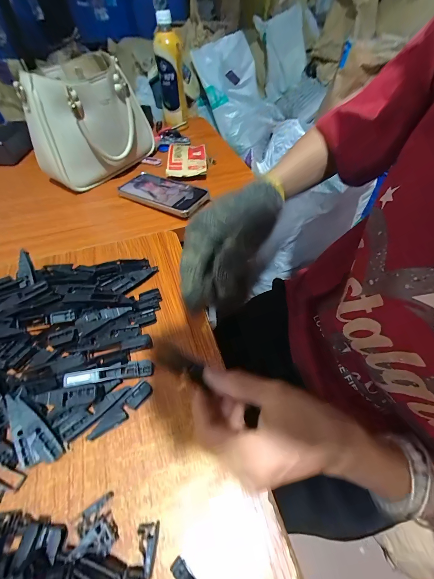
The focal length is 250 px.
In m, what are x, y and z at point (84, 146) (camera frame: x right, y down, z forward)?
(-0.237, -0.256, 0.446)

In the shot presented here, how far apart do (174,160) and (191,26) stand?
153.6cm

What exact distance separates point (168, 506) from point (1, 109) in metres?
1.40

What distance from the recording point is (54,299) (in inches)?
11.74

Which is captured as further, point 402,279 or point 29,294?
point 29,294

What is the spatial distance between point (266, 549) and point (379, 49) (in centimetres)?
171.3

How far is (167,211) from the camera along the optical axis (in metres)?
0.43

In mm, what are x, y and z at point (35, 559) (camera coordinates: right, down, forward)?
(-124, 185, 170)

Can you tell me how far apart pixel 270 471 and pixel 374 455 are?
0.284 ft

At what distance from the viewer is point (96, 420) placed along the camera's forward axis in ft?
0.76

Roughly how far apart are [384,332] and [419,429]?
11.2cm

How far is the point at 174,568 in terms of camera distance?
0.586 feet

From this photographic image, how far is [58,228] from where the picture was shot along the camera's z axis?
0.42 meters

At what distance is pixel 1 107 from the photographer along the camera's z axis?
37.37 inches

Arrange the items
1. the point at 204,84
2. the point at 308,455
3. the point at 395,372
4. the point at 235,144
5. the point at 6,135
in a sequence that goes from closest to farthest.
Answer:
the point at 308,455 < the point at 395,372 < the point at 6,135 < the point at 204,84 < the point at 235,144

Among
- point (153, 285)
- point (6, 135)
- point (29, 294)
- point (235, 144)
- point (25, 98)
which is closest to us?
point (29, 294)

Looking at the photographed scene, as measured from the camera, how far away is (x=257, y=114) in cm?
167.1

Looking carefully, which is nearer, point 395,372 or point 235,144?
point 395,372

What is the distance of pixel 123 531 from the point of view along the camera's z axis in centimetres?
19.3

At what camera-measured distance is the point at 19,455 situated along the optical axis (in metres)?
0.21

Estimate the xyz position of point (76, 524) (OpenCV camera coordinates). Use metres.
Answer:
(-0.109, 0.182, 0.192)

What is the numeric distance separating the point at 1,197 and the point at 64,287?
35.3 cm

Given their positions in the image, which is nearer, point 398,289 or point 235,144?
point 398,289
